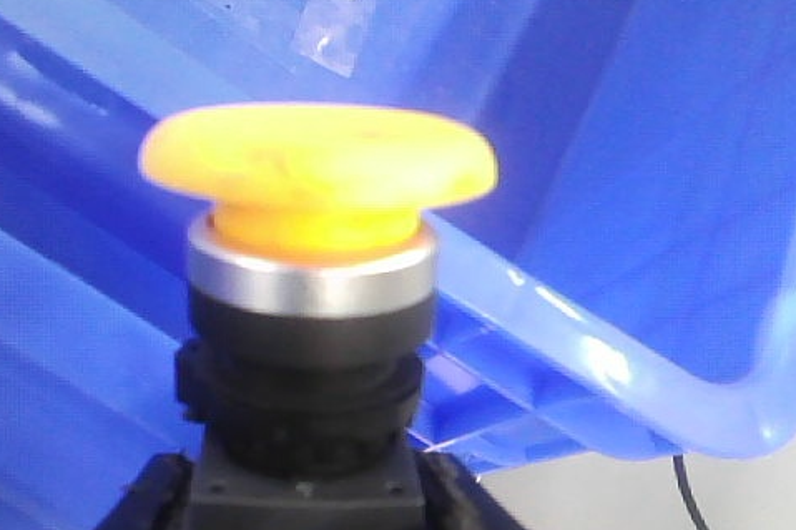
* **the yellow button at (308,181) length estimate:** 4.0 centimeters
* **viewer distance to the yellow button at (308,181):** 8.7 centimeters
